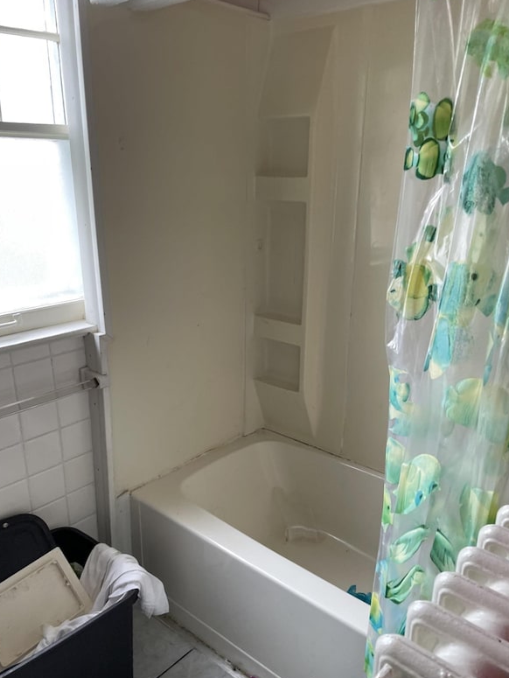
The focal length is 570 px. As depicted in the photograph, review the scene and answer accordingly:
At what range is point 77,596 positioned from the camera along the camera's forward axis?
5.22 ft

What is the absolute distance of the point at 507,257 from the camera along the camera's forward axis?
99cm

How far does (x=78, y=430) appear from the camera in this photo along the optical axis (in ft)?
5.67

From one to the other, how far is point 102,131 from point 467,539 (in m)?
1.33

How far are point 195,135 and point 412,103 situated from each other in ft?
2.92

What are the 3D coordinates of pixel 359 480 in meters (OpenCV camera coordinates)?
(0.37, 0.50, 2.02)

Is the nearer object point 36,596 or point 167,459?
point 36,596

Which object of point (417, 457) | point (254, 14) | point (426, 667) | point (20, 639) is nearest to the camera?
point (426, 667)

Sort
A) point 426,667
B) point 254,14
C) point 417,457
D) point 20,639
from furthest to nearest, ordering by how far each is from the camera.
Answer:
point 254,14, point 20,639, point 417,457, point 426,667

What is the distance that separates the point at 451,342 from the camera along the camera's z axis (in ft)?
3.44

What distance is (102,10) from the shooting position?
4.87 feet

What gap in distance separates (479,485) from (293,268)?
1.15 meters

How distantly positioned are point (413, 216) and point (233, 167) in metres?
0.98

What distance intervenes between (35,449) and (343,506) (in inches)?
43.0

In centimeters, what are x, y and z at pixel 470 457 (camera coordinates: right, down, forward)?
(41, 22, 108)

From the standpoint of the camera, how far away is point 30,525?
5.30 feet

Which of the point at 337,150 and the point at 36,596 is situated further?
the point at 337,150

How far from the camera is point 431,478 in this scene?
3.63 feet

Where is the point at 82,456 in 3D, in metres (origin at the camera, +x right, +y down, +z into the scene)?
(-0.53, 0.36, 1.76)

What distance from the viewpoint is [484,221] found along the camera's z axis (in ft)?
3.23

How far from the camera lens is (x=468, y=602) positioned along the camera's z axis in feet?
2.86

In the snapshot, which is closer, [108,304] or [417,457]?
[417,457]

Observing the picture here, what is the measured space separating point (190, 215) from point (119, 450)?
775 millimetres
